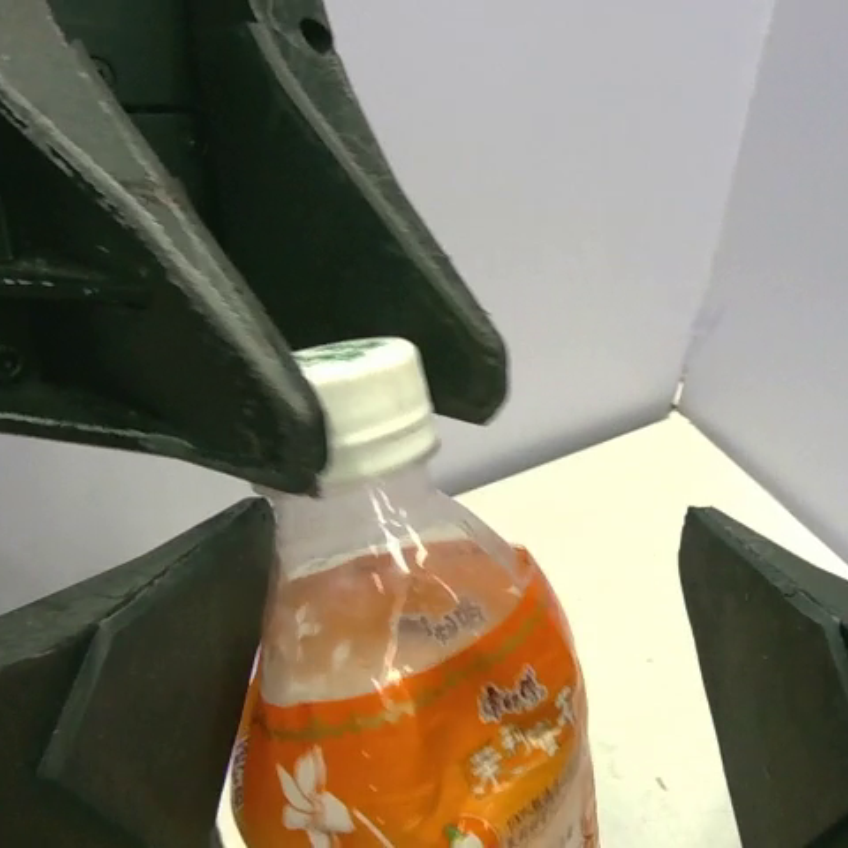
With respect to the white cap at (364, 375), the fingertips show up on the right side of the frame.
Sliding the white cap at (364, 375) over to the slim orange bottle would move it in the image in this vertical direction: down.
